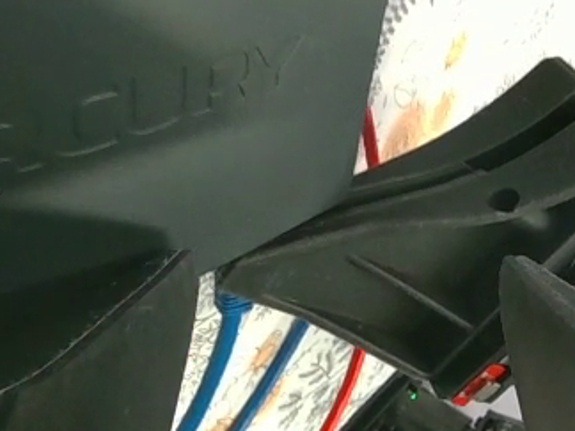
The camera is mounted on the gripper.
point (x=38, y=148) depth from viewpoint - 117 millimeters
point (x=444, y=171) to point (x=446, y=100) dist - 165 millimeters
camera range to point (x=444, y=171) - 206 millimeters
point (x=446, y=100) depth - 360 millimeters
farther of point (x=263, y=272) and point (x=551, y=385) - Point (x=263, y=272)
